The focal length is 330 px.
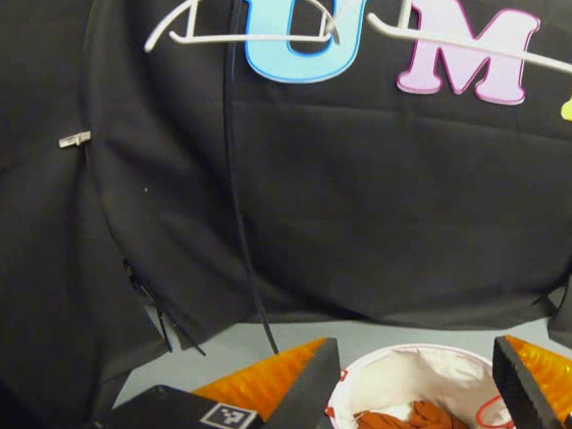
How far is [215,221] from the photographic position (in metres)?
1.051

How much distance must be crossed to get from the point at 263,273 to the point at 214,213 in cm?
30.2

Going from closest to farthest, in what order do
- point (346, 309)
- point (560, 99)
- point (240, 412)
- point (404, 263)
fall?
point (240, 412) → point (560, 99) → point (404, 263) → point (346, 309)

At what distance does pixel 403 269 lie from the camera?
3.376 feet

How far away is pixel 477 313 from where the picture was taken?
111.1cm

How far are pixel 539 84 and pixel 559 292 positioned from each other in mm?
1032

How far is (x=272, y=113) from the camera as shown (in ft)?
2.581

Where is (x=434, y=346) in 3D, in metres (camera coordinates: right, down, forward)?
(0.318, 0.364, 0.652)

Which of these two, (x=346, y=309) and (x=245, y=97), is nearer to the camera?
(x=245, y=97)

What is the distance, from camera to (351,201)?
0.896 meters

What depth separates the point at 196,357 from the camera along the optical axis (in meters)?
1.229

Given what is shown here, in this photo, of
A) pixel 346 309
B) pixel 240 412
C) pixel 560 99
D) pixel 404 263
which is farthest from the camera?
pixel 346 309

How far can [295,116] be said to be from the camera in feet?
2.557

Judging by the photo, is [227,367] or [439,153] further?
[227,367]

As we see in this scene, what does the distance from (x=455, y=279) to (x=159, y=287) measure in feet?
3.511

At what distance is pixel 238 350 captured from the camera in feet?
4.058

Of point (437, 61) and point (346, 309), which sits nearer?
point (437, 61)

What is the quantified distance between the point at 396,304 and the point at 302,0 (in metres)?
1.154

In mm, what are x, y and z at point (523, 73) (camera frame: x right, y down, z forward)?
(539, -397, 560)

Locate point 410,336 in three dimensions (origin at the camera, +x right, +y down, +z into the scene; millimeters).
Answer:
(457, 572, 1165)

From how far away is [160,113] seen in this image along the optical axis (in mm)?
846

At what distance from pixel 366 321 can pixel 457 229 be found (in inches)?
25.10

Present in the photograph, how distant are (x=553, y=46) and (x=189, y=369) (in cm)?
174.8
